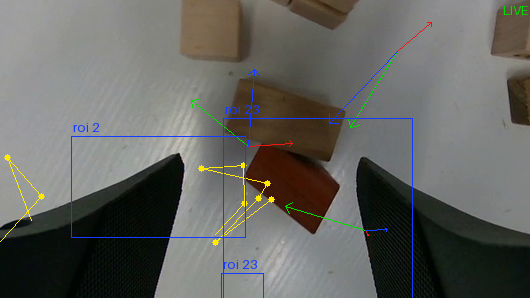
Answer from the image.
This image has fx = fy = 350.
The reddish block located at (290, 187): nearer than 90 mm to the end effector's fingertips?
Yes.
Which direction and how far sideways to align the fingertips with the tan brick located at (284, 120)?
Right 7 mm.
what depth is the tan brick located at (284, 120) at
Roughly 183 mm.
